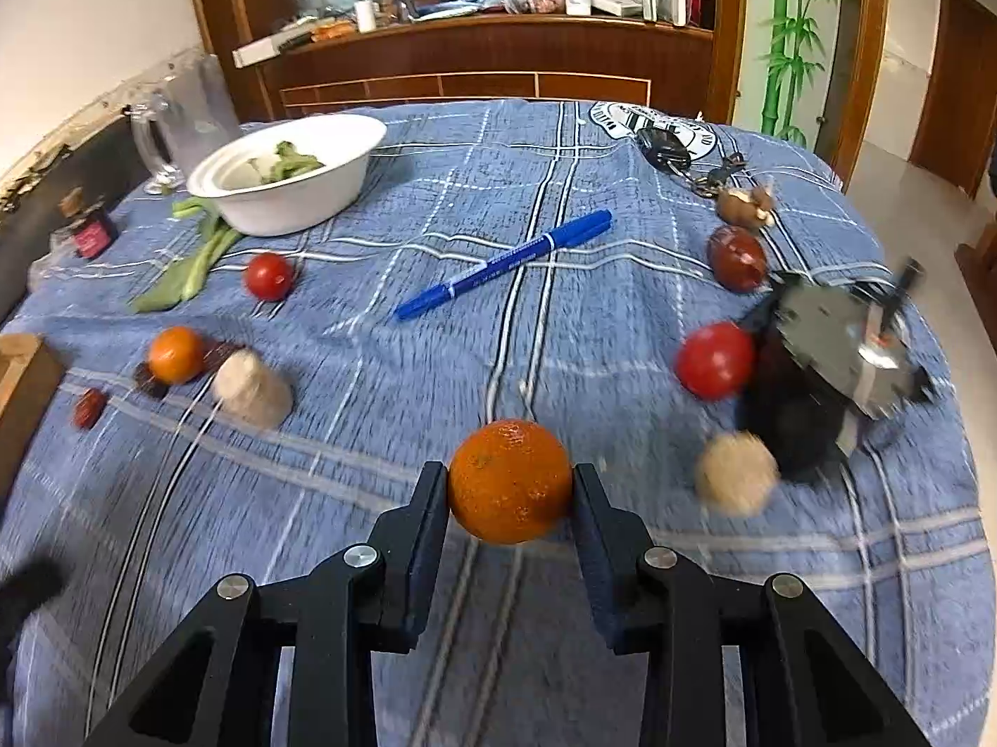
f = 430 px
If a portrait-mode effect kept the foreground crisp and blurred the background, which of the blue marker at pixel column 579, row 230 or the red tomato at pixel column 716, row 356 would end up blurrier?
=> The blue marker
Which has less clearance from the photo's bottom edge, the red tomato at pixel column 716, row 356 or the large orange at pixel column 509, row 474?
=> The large orange
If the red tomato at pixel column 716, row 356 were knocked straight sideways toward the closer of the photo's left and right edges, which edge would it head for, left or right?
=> Right
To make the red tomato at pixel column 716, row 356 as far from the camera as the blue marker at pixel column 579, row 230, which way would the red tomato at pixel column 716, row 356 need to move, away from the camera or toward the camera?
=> Away from the camera
